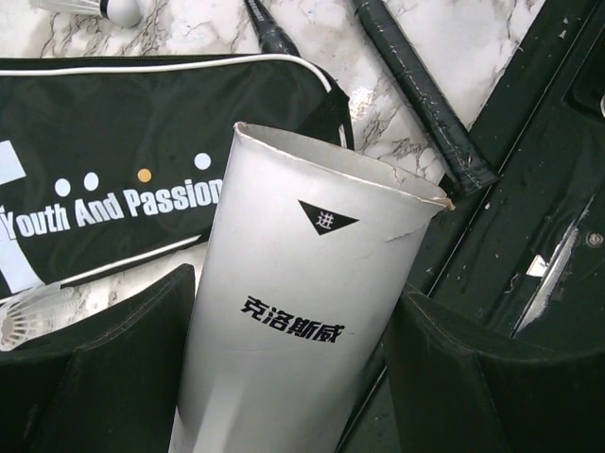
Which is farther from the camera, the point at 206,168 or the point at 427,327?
the point at 206,168

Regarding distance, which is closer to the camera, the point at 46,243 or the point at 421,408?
the point at 421,408

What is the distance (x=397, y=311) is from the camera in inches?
4.61

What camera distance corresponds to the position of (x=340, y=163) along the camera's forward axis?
0.446 ft

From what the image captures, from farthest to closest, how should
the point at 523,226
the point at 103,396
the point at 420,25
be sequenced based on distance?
1. the point at 420,25
2. the point at 523,226
3. the point at 103,396

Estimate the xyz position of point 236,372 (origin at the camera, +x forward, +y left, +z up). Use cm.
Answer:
(9.7, 1.8, -3.7)

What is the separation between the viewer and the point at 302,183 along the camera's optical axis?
0.084 meters

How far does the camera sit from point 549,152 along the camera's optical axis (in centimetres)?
26.9

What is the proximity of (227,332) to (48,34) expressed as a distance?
0.358m

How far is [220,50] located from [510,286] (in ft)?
0.946

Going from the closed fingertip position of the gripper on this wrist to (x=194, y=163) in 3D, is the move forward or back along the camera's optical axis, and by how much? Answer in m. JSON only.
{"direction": "forward", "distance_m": 0.092}

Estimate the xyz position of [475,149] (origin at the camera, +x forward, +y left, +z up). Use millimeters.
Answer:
(253, -117, 56)

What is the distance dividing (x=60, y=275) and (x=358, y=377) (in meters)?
0.253

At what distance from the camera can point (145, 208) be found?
245 millimetres

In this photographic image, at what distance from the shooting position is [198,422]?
0.355 feet

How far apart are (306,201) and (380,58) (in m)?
0.246

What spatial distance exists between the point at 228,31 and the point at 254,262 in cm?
27.6

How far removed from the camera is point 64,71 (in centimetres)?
23.2

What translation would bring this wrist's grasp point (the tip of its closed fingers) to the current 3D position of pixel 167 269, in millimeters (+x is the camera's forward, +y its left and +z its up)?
(138, 100, -11)

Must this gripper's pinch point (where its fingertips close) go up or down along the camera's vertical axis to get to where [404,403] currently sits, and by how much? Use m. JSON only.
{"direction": "down", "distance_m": 0.033}

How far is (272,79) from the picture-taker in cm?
22.6

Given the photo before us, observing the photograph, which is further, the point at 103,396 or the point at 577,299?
the point at 577,299

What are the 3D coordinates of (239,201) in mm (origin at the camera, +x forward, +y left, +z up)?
(93, 16, 7)

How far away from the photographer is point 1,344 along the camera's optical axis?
10.17 inches

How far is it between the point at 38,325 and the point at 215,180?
19.4cm

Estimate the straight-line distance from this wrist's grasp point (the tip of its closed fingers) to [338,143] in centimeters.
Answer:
11.0

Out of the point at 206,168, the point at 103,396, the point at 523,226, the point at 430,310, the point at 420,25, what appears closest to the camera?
the point at 103,396
